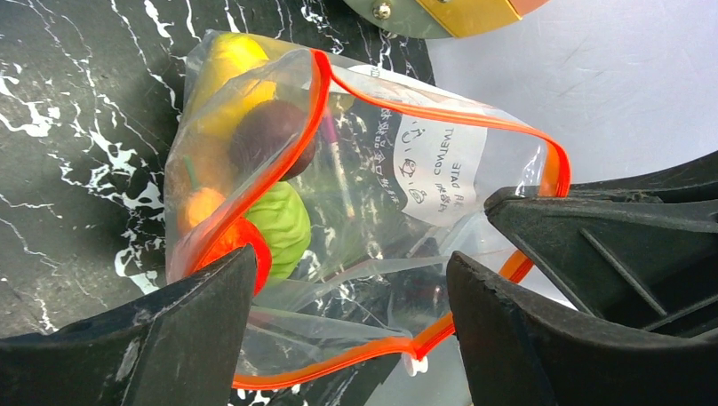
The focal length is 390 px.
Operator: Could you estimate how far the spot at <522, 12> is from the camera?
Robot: 42.5 cm
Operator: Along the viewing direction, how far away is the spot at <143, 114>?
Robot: 29.5 cm
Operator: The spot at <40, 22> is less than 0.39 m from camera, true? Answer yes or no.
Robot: Yes
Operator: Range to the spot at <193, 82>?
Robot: 31.0 cm
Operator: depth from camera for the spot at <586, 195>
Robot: 16.1 cm
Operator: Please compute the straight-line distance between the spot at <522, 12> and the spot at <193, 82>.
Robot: 35.3 cm
